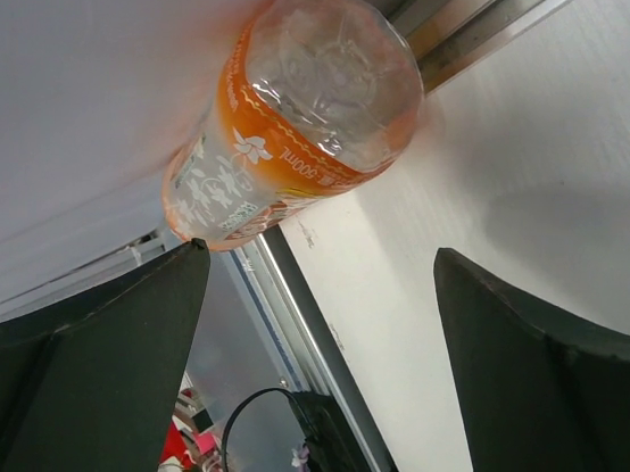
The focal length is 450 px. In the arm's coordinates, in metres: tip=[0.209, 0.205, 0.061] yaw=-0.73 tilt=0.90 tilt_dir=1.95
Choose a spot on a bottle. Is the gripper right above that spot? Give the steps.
Bottle: pixel (312, 116)
Spot straight below the gripper: (421, 204)
Error right in the image ≈ -0.004 m
Error up in the image ≈ 0.047 m
Image right, in the arm's axes = (cos(yaw), sin(yaw)) = (cos(-0.73), sin(-0.73)) = (0.745, -0.667)
Image up, in the arm's axes = (-sin(yaw), cos(yaw)) = (0.667, 0.745)
Move = error right × image right + error up × image up = -0.004 × (0.745, -0.667) + 0.047 × (0.667, 0.745) = (0.028, 0.038) m
New position = tip + move = (0.209, 0.205) + (0.028, 0.038) = (0.237, 0.243) m
Distance to move = √(0.028² + 0.038²) = 0.047 m
Lined up (within 0.02 m)? 0.047 ≥ 0.02, so no
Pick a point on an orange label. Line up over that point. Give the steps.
Orange label: pixel (276, 152)
Spot straight below the gripper: (421, 204)
Error right in the image ≈ -0.013 m
Error up in the image ≈ 0.034 m
Image right, in the arm's axes = (cos(yaw), sin(yaw)) = (cos(-0.73), sin(-0.73)) = (0.745, -0.667)
Image up, in the arm's axes = (-sin(yaw), cos(yaw)) = (0.667, 0.745)
Move = error right × image right + error up × image up = -0.013 × (0.745, -0.667) + 0.034 × (0.667, 0.745) = (0.013, 0.034) m
New position = tip + move = (0.209, 0.205) + (0.013, 0.034) = (0.222, 0.239) m
Distance to move = √(0.013² + 0.034²) = 0.036 m
Lined up before the move (within 0.02 m)? 0.036 ≥ 0.02, so no
